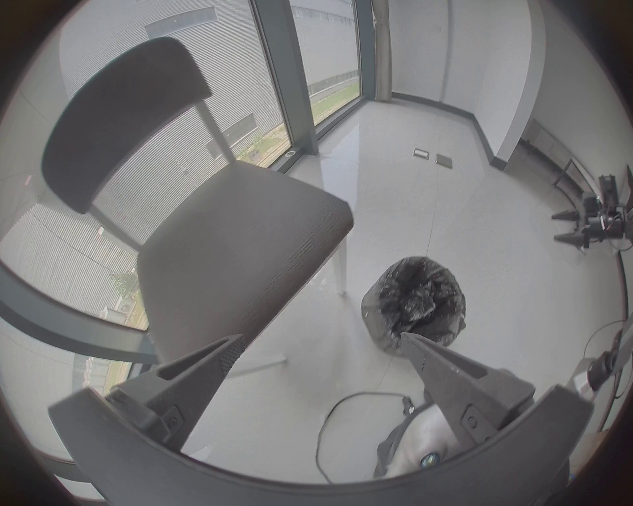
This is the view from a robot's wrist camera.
Looking at the point at <286, 139> and the point at <265, 283>, the camera sits closer to the point at <265, 283>.
Along the camera's viewing axis, the point at <441, 119> is 1274 mm out.
The additional distance from the camera to the point at <286, 313>, beyond the point at <250, 249>, is 391 mm.
The z-distance from the camera to the point at <272, 385> is 496 mm.
The point at <339, 331> appears at a camera distance of 560 mm.
In the real scene, the point at <286, 139> and the point at <250, 249> are separated by 1109 mm, point to point.
The 3D distance between the point at <339, 331> and the point at <272, 385> comes to 311 mm.
distance from the point at <286, 313> to the point at <441, 119> is roughly 2332 mm
